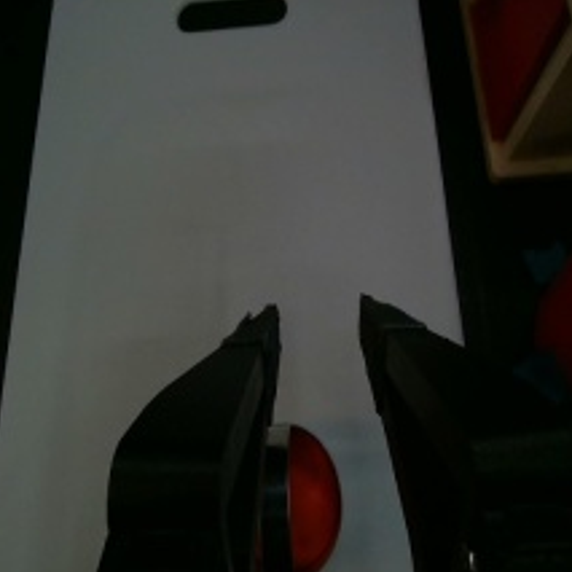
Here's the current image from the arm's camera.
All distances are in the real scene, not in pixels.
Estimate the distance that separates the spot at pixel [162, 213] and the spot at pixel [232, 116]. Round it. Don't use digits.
Seven centimetres
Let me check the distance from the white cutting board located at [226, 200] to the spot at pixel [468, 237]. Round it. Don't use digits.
Fifteen centimetres
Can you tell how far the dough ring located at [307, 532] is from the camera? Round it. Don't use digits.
No dough ring in view
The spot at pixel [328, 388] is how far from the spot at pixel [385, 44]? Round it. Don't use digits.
Eighteen centimetres
